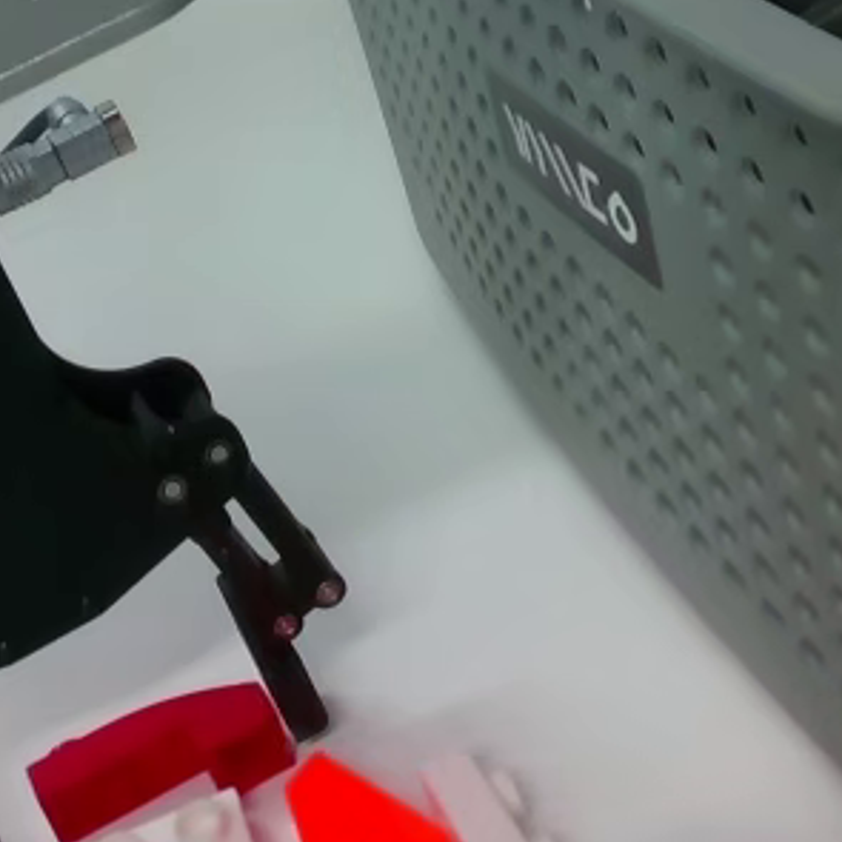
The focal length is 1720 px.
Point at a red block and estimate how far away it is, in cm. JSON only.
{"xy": [224, 732], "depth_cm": 33.0}
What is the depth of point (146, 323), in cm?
47.1
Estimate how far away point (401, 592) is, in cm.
36.6
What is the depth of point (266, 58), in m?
0.579
